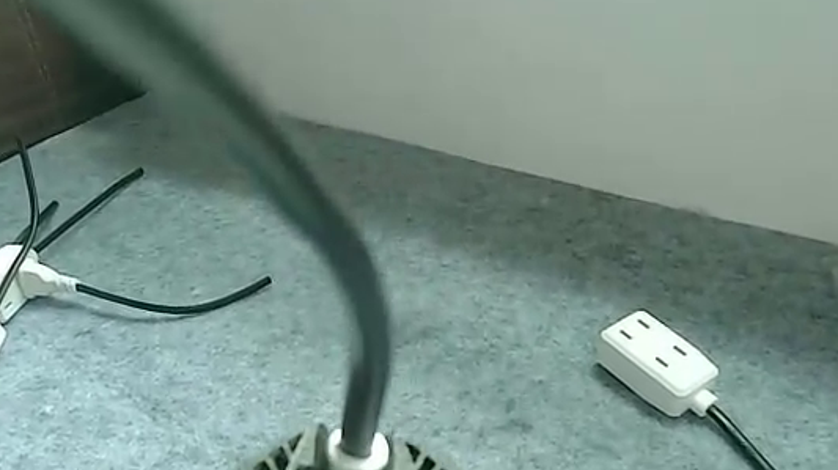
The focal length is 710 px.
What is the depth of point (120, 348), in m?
0.400
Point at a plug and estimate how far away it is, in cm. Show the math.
Location: (664, 370)
Edges: (607, 326), (711, 405)
Size in the image = √((711 - 607)² + (405 - 326)²) = 131 px
True size ≈ 5.7 cm
Depth = focal length · true size / size in the image = 710 · 5.7 / 131 = 30.9 cm
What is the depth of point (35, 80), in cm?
64.2
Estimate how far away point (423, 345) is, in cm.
37.4
